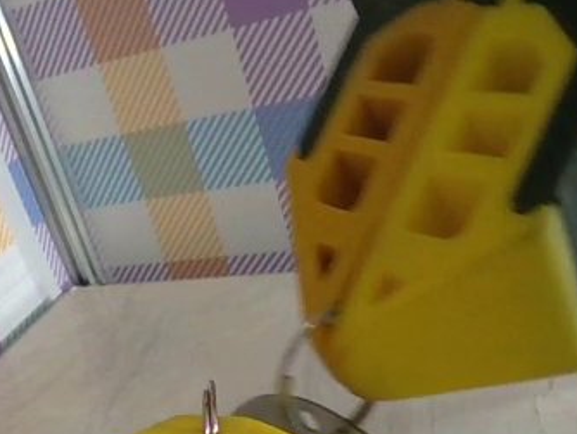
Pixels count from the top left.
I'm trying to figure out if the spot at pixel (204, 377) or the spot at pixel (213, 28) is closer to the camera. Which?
spot at pixel (204, 377)
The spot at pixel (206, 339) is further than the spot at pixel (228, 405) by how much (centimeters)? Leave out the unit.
9.9
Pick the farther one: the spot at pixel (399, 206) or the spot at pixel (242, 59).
spot at pixel (242, 59)
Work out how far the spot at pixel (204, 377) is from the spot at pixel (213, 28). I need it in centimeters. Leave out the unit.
36.8
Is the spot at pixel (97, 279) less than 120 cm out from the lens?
Yes.
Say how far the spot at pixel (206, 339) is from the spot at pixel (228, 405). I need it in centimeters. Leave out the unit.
10.9
